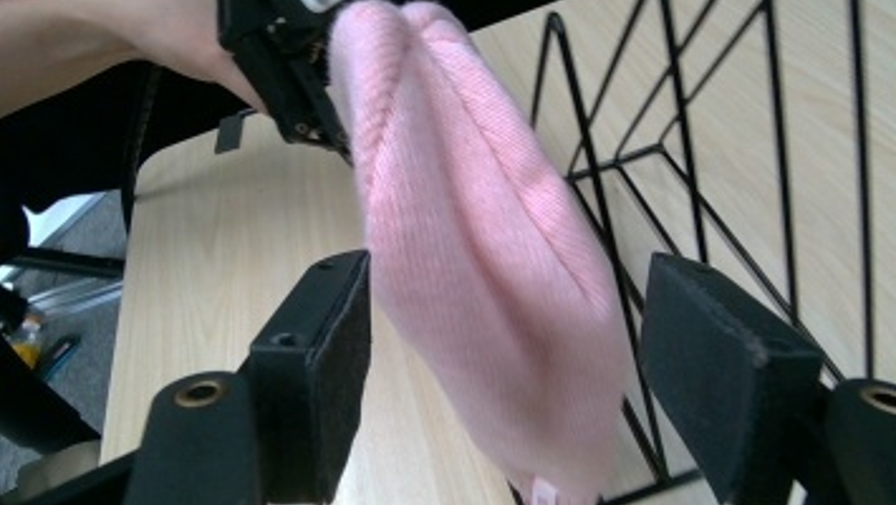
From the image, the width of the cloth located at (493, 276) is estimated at 5.8 cm.
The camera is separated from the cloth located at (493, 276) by 14.4 cm.
